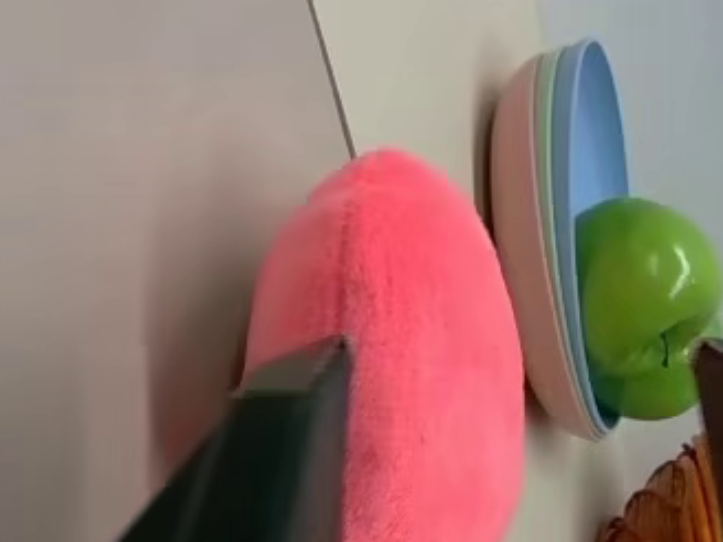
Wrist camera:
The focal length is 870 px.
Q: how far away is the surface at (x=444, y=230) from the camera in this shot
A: Roughly 15.3 cm.
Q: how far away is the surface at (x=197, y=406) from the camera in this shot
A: Roughly 15.4 cm.
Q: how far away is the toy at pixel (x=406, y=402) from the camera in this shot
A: Roughly 13.3 cm.
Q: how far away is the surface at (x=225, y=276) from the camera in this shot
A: Roughly 17.1 cm.
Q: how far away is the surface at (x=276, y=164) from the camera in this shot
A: Roughly 20.3 cm.
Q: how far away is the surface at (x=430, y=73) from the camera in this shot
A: Roughly 33.6 cm.
